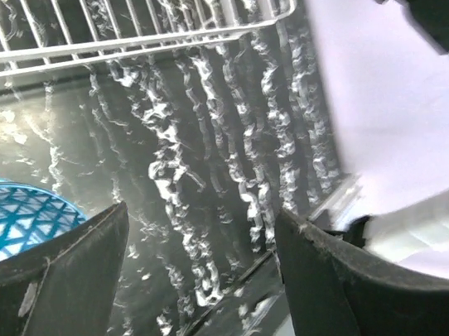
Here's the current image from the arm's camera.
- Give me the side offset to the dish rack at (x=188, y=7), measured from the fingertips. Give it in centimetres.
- left 2.3 cm
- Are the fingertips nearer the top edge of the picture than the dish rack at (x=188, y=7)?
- no
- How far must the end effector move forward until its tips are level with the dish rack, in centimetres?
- ~38.2 cm
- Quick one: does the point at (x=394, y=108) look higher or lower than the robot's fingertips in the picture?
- higher
